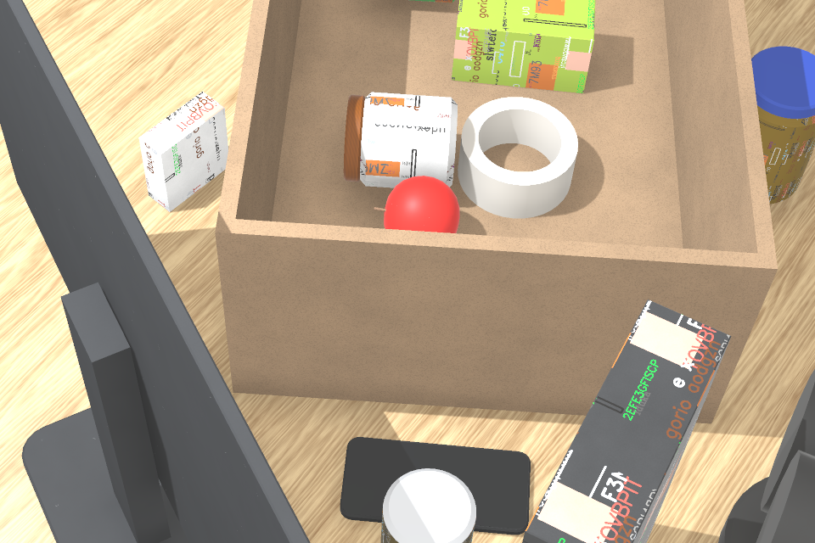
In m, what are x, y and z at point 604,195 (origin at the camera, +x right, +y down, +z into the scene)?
(0.183, -0.071, 1.324)

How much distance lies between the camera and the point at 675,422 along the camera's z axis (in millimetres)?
846

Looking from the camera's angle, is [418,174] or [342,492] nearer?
[342,492]

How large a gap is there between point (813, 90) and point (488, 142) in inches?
11.76

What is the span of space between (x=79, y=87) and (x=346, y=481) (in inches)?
19.80

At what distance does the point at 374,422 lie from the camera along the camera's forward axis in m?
1.176

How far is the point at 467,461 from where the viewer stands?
3.768 ft

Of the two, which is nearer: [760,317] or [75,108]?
[75,108]

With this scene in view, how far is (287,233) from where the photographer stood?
3.315 ft

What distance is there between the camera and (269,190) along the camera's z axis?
125.2cm

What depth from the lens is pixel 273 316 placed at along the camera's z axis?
1.091 m

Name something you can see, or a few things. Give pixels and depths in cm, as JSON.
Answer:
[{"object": "phone", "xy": [474, 466], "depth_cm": 114.6}]

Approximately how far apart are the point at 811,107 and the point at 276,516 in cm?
76.1

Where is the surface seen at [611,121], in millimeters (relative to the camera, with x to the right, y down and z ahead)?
(198, -145, 1378)

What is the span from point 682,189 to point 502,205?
169 mm

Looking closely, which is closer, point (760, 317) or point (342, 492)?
point (342, 492)

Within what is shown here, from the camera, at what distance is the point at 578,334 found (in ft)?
3.577

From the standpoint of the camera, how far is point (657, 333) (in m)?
0.883
